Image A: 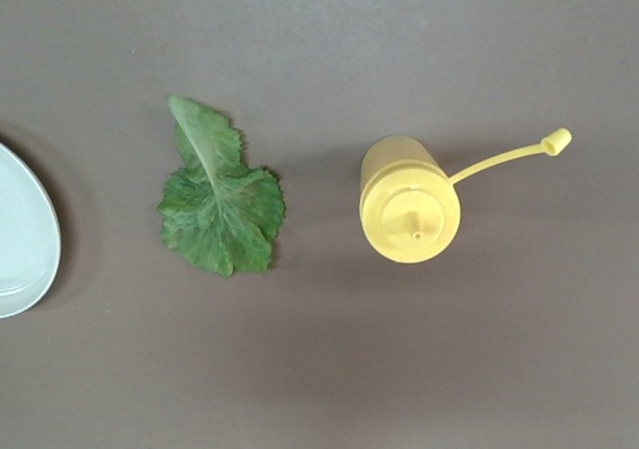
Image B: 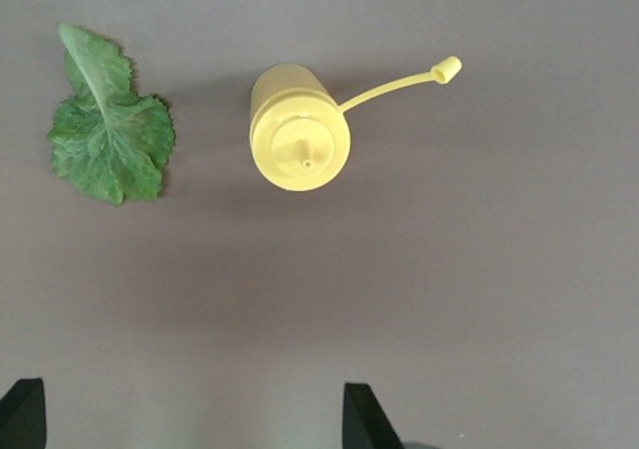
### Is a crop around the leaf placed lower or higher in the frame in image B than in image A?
higher

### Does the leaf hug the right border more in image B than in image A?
no

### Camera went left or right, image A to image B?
right

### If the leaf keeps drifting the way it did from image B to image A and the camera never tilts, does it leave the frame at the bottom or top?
bottom

